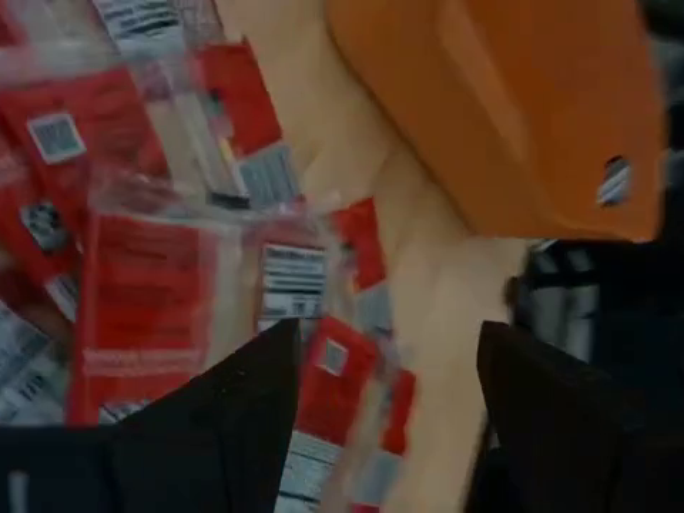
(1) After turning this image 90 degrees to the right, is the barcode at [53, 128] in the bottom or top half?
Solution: top
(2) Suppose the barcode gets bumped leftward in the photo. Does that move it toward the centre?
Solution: no
